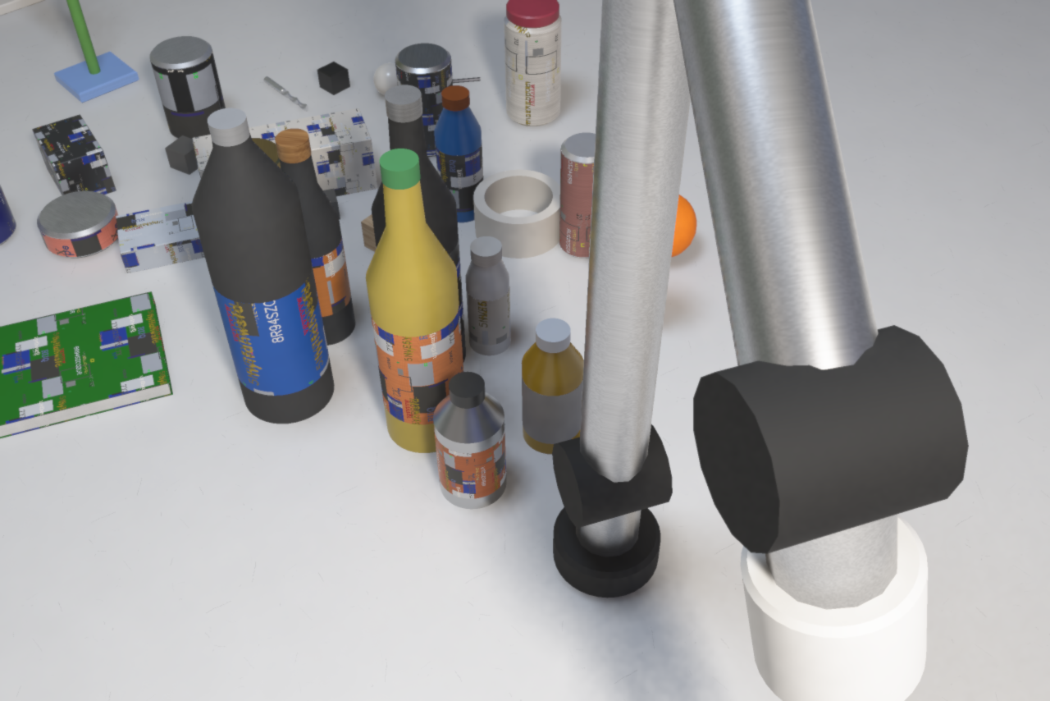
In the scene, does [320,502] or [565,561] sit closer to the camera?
[565,561]

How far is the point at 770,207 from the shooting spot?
407 millimetres

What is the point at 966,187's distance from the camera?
51.90 inches

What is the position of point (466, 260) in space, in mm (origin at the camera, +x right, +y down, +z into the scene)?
(-65, -99, 1232)

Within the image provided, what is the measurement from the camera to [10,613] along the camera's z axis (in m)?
0.918

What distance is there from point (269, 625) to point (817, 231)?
2.136 ft

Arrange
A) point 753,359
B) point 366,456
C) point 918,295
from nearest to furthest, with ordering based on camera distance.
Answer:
1. point 753,359
2. point 366,456
3. point 918,295

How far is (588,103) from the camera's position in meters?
1.456

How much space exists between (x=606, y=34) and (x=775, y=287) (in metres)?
0.241

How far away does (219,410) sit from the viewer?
3.533 ft

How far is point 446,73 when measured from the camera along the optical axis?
1.304m

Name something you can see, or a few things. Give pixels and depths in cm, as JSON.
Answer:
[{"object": "box", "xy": [158, 237], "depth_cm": 121.8}]

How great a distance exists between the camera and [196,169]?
1.355 metres

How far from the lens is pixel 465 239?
49.54 inches

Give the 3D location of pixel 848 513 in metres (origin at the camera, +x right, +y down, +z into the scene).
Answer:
(0.113, 0.057, 0.388)

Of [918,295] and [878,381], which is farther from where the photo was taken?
[918,295]

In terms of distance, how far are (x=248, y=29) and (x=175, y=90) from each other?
0.296 metres

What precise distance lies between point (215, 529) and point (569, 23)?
948 mm
